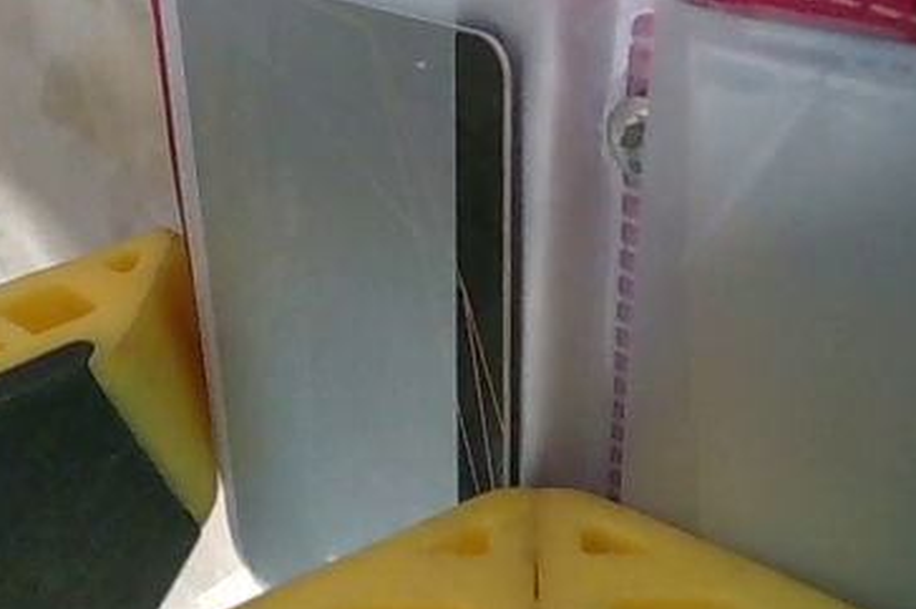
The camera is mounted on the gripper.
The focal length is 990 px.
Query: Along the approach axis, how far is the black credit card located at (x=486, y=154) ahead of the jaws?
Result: That'd be 1.1 cm.
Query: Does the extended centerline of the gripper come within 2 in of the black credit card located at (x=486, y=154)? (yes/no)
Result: Yes
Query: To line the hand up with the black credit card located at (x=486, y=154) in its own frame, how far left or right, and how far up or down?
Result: Move the gripper 0.5 cm to the left and 3.5 cm up.
